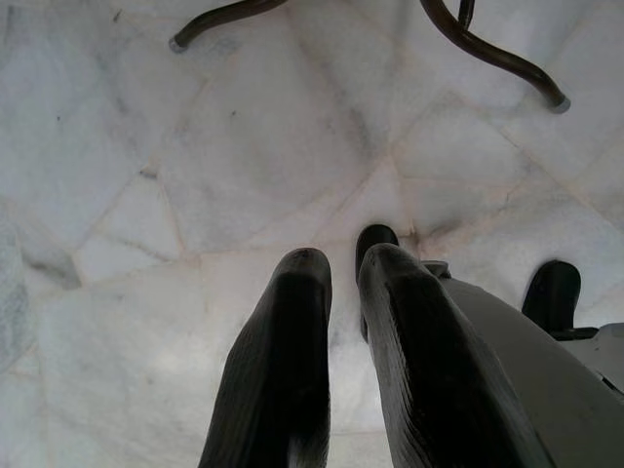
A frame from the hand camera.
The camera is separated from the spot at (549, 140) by 64 cm.
